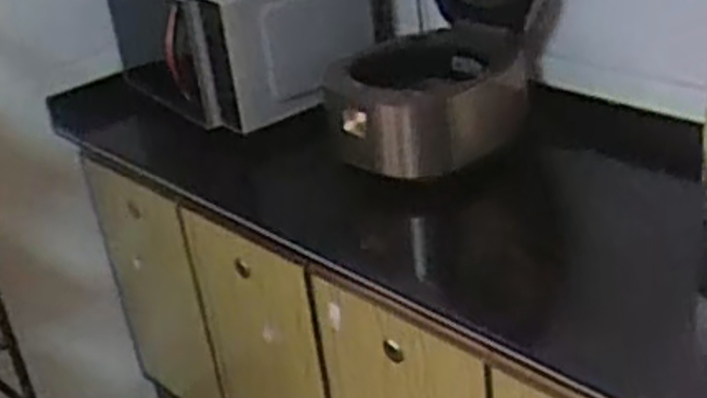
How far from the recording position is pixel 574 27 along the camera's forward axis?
5.067 feet

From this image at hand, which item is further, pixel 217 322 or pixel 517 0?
pixel 217 322

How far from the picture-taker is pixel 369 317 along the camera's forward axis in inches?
55.15

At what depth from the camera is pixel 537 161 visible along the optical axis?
153.7 cm

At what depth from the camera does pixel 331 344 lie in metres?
1.54

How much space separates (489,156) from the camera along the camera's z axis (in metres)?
1.50

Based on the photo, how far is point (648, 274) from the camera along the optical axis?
162.1 centimetres

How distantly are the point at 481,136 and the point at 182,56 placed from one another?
2.168 feet

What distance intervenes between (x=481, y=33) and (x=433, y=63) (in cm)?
9.5

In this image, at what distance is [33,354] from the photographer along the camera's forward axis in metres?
2.05

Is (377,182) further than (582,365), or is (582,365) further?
(582,365)

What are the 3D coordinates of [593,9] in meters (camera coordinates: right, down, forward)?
(0.388, -0.306, 1.545)

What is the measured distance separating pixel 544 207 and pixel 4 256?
3.435 feet

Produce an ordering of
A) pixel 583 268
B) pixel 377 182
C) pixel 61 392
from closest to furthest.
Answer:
pixel 377 182 < pixel 583 268 < pixel 61 392

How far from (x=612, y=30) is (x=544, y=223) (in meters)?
0.34

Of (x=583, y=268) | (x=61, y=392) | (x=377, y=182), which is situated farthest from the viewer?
(x=61, y=392)

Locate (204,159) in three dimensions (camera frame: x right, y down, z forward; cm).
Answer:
(-25.6, -6.8, 165.2)

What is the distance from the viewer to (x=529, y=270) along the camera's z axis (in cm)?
160.5

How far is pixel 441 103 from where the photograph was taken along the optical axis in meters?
1.46

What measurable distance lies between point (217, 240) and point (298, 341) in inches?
8.87

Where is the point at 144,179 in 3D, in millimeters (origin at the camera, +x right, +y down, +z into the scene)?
(-378, -36, 1748)

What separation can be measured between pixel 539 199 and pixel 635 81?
29.9 centimetres

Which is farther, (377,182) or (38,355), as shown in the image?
(38,355)
